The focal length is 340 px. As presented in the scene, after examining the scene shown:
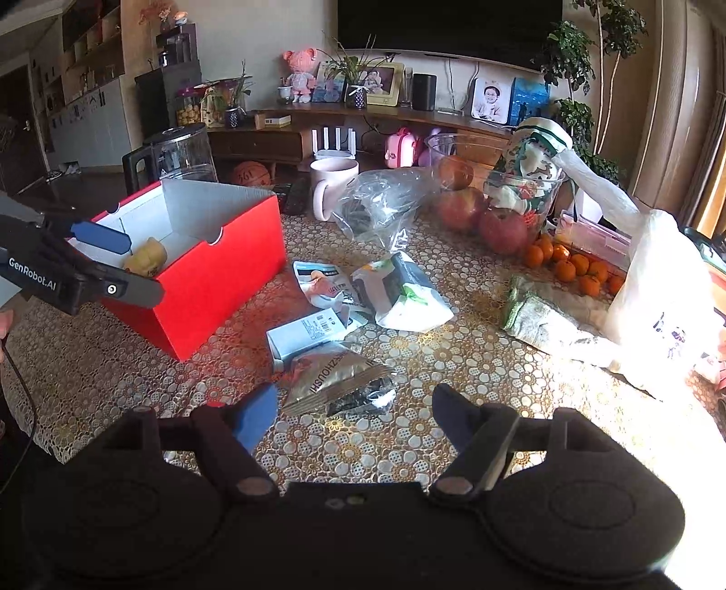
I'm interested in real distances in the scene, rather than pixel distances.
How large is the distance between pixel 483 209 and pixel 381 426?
1.229 ft

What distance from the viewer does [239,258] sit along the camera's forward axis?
1.228 feet

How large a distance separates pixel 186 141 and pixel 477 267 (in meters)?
0.53

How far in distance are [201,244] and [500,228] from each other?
1.350ft

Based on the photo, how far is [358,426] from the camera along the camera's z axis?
28.9cm

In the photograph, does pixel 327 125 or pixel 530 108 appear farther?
pixel 327 125

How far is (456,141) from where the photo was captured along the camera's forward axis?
0.53m

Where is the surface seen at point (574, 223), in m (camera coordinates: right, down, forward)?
(0.380, -0.151, 0.487)

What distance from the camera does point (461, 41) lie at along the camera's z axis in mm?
1251

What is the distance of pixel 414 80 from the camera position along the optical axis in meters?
1.48

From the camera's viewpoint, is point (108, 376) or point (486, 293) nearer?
point (108, 376)

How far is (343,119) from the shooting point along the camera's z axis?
1724mm

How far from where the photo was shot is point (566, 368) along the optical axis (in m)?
0.33

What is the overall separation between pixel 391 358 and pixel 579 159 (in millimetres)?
367

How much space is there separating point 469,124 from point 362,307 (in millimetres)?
1461

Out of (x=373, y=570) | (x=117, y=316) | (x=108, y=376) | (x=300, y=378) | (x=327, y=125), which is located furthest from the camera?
(x=327, y=125)

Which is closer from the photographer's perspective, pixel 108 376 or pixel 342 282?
pixel 108 376

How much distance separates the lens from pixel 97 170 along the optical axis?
8.890 feet

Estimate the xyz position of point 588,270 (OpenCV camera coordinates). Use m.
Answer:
(0.377, -0.064, 0.454)

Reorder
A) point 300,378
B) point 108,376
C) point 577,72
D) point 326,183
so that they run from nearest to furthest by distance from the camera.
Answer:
point 300,378 < point 108,376 < point 326,183 < point 577,72

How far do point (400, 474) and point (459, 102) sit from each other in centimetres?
190.1

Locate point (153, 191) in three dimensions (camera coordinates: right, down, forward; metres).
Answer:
(-0.352, -0.206, 0.485)

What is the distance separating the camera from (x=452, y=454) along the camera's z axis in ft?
0.87
